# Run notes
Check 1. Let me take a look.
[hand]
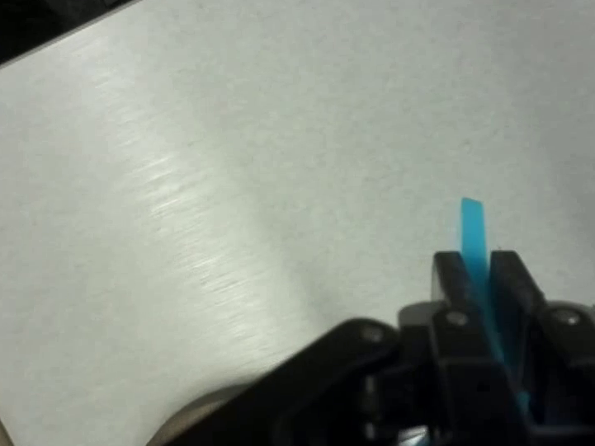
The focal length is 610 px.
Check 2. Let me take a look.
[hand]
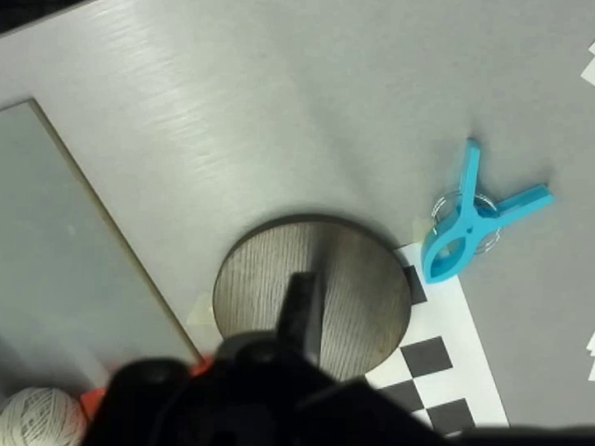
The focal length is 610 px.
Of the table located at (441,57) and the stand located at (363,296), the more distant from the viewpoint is the stand.
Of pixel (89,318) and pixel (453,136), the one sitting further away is pixel (89,318).
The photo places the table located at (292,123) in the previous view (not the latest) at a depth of 0.29 m.
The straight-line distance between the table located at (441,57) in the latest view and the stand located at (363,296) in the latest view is 0.20 m.
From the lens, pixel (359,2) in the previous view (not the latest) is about 0.27 m away.
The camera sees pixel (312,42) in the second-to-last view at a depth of 0.28 m.
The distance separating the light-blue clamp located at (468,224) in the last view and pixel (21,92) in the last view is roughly 0.34 m.
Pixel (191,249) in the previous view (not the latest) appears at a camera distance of 0.31 m.
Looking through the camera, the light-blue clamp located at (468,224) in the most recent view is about 0.46 m away.
